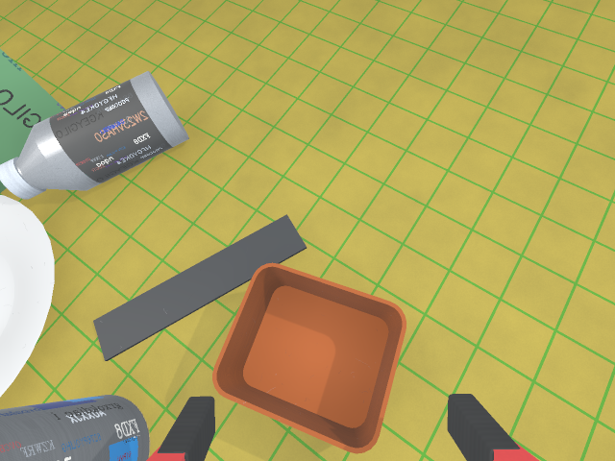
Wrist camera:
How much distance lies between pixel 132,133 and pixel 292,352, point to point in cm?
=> 19.6
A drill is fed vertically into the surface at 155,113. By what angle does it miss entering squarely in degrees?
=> 49
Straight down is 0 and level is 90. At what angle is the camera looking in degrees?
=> 22
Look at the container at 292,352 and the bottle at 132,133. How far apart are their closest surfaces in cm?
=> 14.0
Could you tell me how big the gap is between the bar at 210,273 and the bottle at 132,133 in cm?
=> 9.8
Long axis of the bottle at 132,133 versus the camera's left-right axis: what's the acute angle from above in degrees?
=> 30
